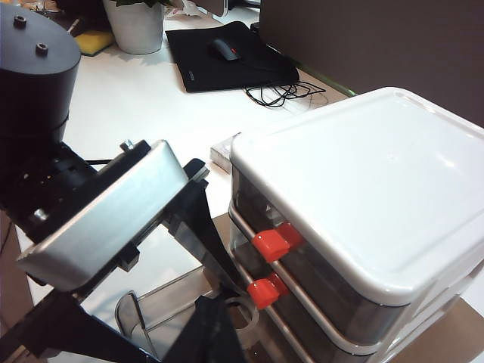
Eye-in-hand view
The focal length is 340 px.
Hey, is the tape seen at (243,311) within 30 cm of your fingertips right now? yes
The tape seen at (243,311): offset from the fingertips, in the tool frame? 0.4 cm to the right, 16.0 cm down, 12.4 cm forward
